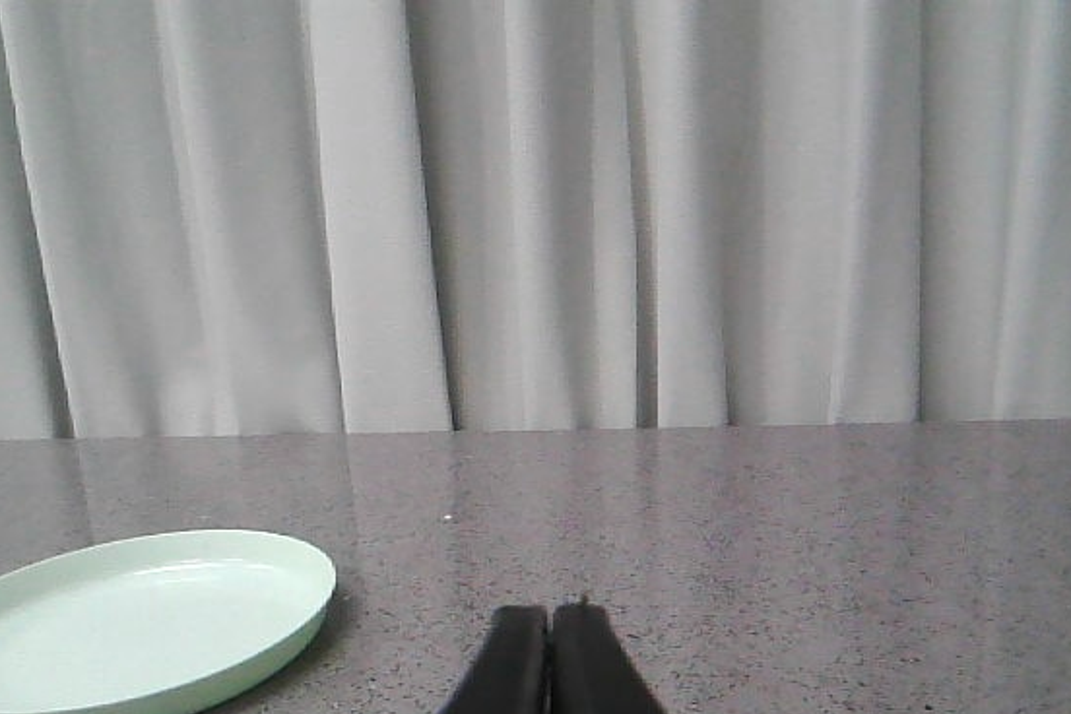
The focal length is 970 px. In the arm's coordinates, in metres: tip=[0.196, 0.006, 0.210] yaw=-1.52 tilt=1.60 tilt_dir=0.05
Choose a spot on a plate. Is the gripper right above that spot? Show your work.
Plate: at (129, 635)
Where the gripper would land: below the picture
Error right in the picture ≈ -0.201 m
Error up in the picture ≈ 0.294 m
Picture right, in the arm's axes = (cos(yaw), sin(yaw)) = (cos(-1.52), sin(-1.52)) = (0.051, -0.999)
Picture up, in the arm's axes = (-sin(yaw), cos(yaw)) = (0.999, 0.051)
Move = error right · picture right + error up · picture up = -0.201 · (0.051, -0.999) + 0.294 · (0.999, 0.051) = (0.283, 0.216) m
Goal = tip + move = (0.196, 0.006) + (0.283, 0.216) = (0.479, 0.222) m
Distance to move = √(0.283² + 0.216²) = 0.356 m
Lined up (within 0.02 m)? 0.356 ≥ 0.02, so no
